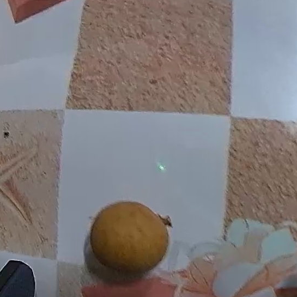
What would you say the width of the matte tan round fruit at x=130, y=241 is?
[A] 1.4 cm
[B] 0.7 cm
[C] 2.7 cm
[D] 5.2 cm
C
